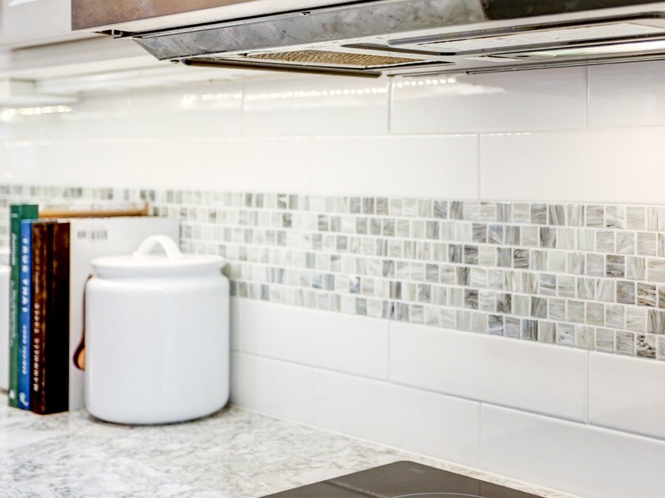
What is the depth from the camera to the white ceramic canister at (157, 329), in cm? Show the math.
Edge pixels: (156, 234), (156, 424)
True size parallel to the image plane ≈ 26.4 cm
Apparent size = 424 − 234 = 190 px
Focal length ≈ 980 px
Distance from the camera = focal length × true size / apparent size = 980 × 26.4 / 190 = 136.2 cm
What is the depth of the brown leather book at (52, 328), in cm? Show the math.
Edge pixels: (51, 220), (49, 414)
True size parallel to the image plane ≈ 28.3 cm
Apparent size = √((51 − 49)² + (414 − 220)²) = 194 px
Distance from the camera = focal length × true size / apparent size = 980 × 28.3 / 194 = 143.0 cm
